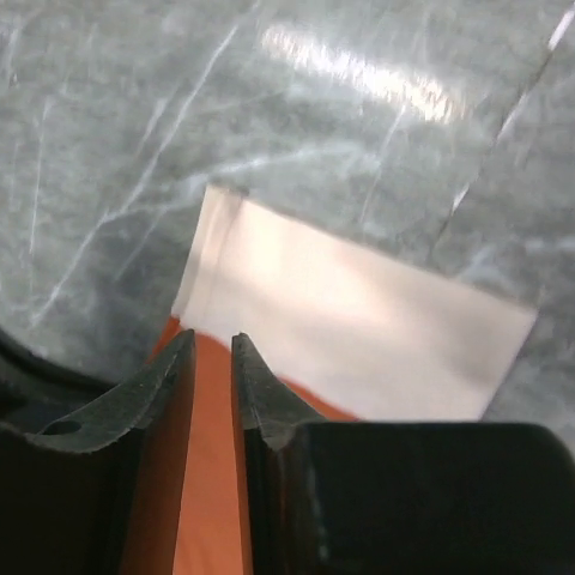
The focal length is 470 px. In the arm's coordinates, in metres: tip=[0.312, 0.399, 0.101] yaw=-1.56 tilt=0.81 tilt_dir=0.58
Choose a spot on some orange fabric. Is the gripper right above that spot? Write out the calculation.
Orange fabric: at (212, 538)
Where the gripper would land: (308, 289)
Offset right in the image ≈ -0.056 m
Offset up in the image ≈ -0.162 m
Image right, in the arm's axes = (cos(yaw), sin(yaw)) = (cos(-1.56), sin(-1.56)) = (0.011, -1.000)
Image up, in the arm's axes = (-sin(yaw), cos(yaw)) = (1.000, 0.011)
Move = offset right × image right + offset up × image up = -0.056 × (0.011, -1.000) + (-0.162) × (1.000, 0.011) = (-0.163, 0.054) m
Goal = tip + move = (0.312, 0.399) + (-0.163, 0.054) = (0.149, 0.453) m
Distance to move = √((-0.163)² + 0.054²) = 0.172 m
Lined up (within 0.02 m)? 0.172 ≥ 0.02, so no
